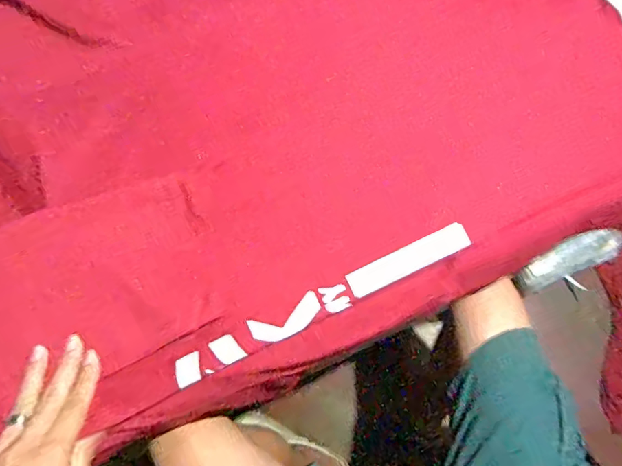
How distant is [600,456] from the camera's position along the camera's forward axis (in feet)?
3.62

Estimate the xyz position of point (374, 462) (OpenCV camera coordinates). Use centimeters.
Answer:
(9.1, 31.9, 65.3)

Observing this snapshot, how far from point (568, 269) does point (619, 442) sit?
0.44m

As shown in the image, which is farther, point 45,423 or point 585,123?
point 585,123

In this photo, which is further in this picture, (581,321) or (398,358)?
(581,321)

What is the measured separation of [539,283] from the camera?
1098 millimetres

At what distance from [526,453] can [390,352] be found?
0.22 meters

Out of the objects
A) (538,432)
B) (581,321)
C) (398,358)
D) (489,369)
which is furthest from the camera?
(581,321)

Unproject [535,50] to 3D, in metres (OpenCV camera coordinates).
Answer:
(0.307, -0.249, 0.601)

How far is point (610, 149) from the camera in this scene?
0.57 meters

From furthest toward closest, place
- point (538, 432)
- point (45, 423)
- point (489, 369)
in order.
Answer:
point (489, 369)
point (538, 432)
point (45, 423)

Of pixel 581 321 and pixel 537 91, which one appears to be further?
pixel 581 321

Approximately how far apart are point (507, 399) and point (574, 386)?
70.0cm

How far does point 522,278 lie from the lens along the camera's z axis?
42.73 inches

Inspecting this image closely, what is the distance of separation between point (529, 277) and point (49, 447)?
100.2 centimetres

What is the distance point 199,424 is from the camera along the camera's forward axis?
645mm

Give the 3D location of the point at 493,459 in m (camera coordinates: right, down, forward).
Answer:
(0.240, 0.297, 0.594)

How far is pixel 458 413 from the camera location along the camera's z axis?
63.4cm

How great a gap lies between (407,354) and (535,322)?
67.0 cm

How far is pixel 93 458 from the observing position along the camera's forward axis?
44.4 centimetres

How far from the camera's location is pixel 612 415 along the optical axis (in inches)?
42.66

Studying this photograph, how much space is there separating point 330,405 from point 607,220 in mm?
766

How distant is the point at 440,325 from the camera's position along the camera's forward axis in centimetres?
67.4
